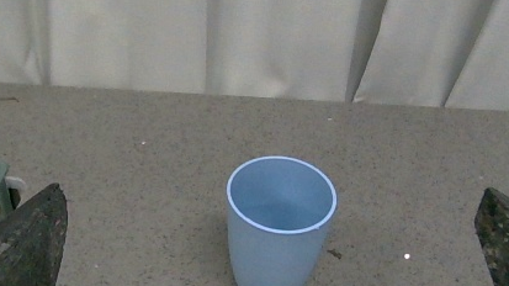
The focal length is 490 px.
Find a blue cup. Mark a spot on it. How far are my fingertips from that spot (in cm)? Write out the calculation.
Where the fingertips would meet: pixel (265, 215), depth ≈ 10.2 cm
Blue cup: pixel (281, 197), depth ≈ 40.2 cm
Ahead = object depth - fingertip depth = 40.2 - 10.2 = 30.0 cm
Right of the fingertips ≈ 3.9 cm
Down from the fingertips ≈ 4.9 cm
Distance = √(ahead² + right² + down²) = √(30.0² + 3.9² + 4.9²) = 30.6 cm
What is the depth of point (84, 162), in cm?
53.5
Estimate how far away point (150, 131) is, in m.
0.59
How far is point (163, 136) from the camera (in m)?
0.58
